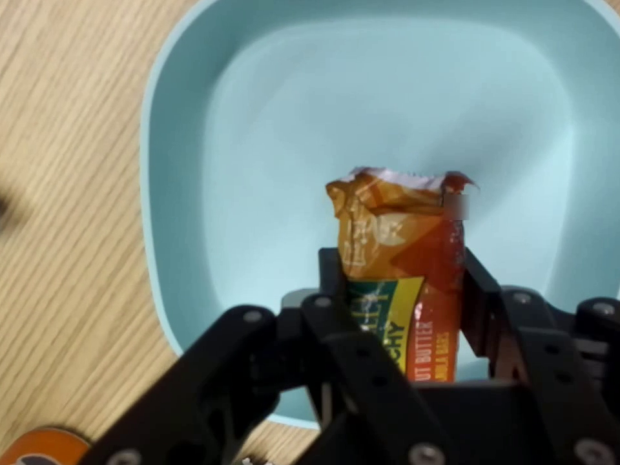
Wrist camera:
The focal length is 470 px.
Q: Let me check the distance from the orange-wrapped granola bar located at (385, 227) to the spot at pixel (553, 151). Use mm. No need to be exact. Just the number.
A: 100
Q: What's the distance from my viewpoint to the turquoise dish located at (408, 90)? Use mm. No need to be exact. Just the number.
A: 200
Q: Could you tell me how far apart the turquoise dish located at (408, 90) and the spot at pixel (490, 107) really are? Use mm. No need to be exact. Just the number.
A: 35
Q: Please tell me whether the orange-wrapped granola bar located at (385, 227) or the spot at pixel (587, 348) is farther from the camera.
A: orange-wrapped granola bar located at (385, 227)
Q: Estimate the distance that separates the spot at pixel (396, 189) and the spot at pixel (587, 348). Use mm. No need to be exact. Just the number.
A: 66
Q: How far off is the spot at pixel (343, 186) from whoever took this picture? Use mm. No need to be exact. Just the number.
A: 152
